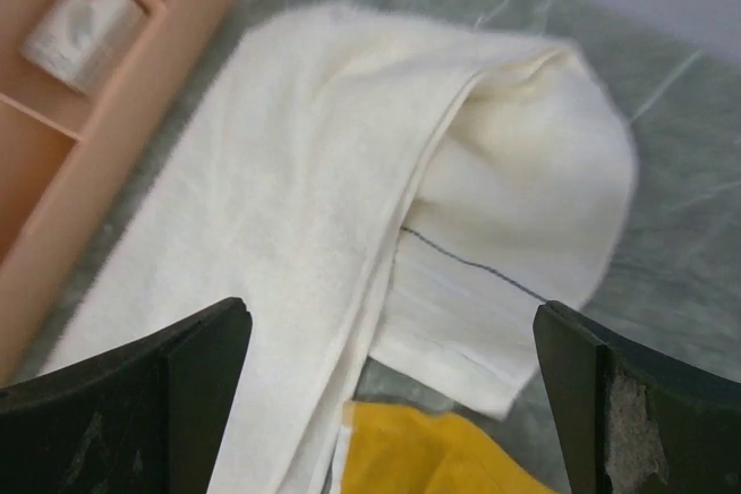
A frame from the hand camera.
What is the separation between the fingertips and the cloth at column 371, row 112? 11.9 cm
